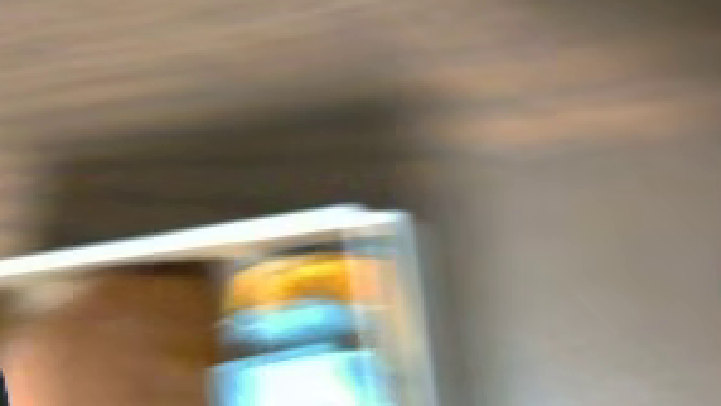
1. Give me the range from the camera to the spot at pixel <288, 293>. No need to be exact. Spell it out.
twenty-nine centimetres
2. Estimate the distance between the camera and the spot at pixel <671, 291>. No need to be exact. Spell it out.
thirty-three centimetres
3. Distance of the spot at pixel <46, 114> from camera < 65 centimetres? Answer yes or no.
yes
